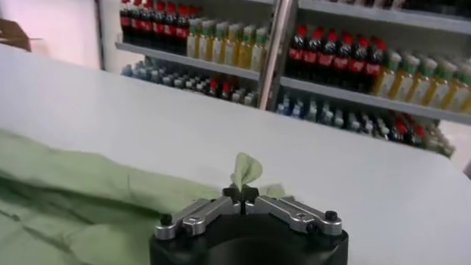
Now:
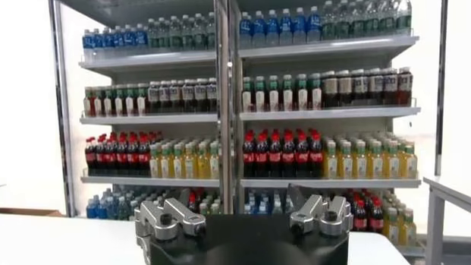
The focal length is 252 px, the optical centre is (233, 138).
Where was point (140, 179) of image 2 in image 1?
[175, 56]
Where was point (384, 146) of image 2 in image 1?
[458, 72]
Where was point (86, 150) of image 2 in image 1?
[121, 13]
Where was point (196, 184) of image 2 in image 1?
[232, 72]
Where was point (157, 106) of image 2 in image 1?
out of view
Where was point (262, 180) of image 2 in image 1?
[304, 82]
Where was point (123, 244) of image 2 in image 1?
[168, 107]
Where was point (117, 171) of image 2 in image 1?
[152, 42]
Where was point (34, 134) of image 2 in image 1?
out of view
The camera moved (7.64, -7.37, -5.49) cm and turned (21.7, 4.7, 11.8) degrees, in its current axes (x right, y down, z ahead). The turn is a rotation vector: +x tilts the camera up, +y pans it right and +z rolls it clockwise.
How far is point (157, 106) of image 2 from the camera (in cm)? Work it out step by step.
Match in image 1: out of view, so can't triangulate
Depth ≈ 145.0 cm
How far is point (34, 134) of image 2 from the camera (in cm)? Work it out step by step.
Match in image 1: out of view, so can't triangulate
Depth ≈ 226.1 cm
